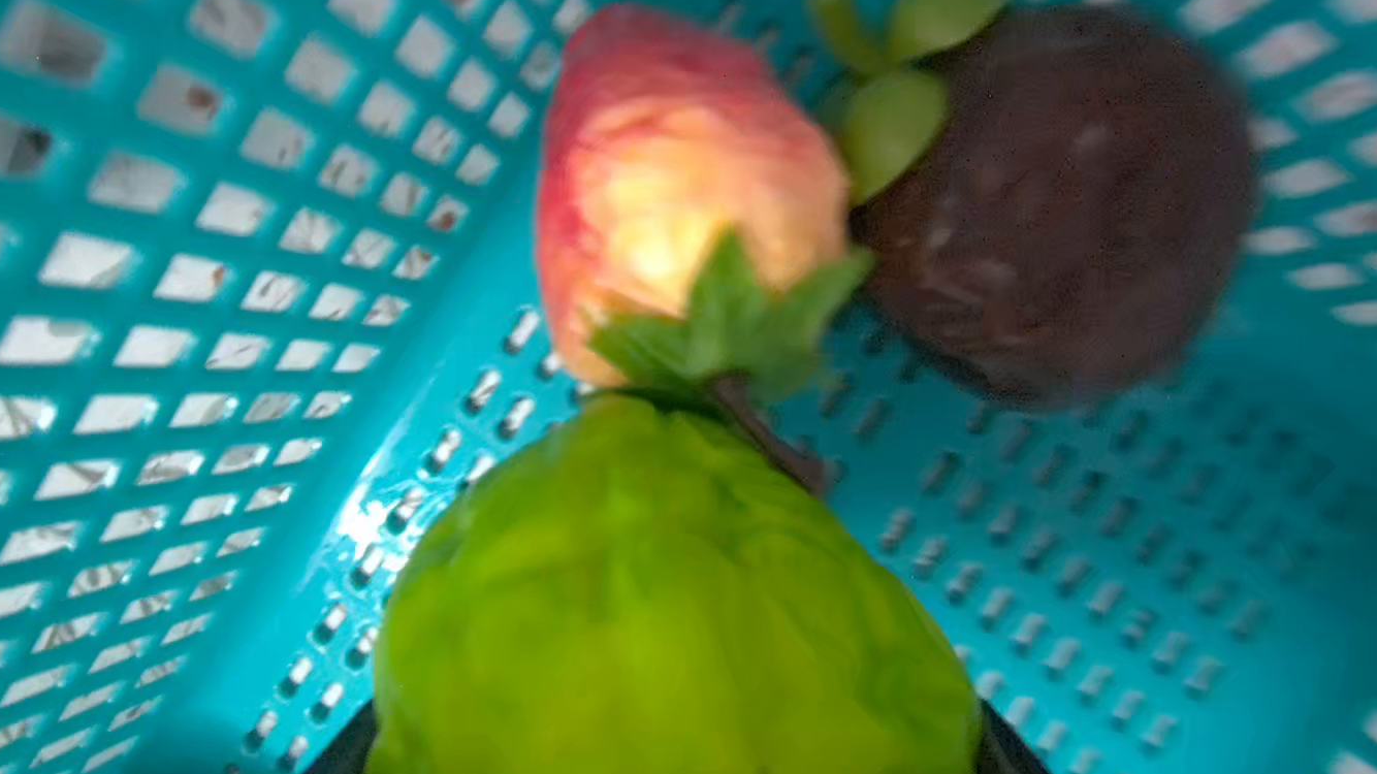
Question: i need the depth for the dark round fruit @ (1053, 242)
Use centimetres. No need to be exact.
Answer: 10 centimetres

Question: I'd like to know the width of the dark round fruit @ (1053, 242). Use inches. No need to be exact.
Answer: 2 inches

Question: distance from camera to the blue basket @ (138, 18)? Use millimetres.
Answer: 70 millimetres

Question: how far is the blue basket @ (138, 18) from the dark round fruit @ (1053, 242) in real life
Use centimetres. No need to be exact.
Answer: 11 centimetres

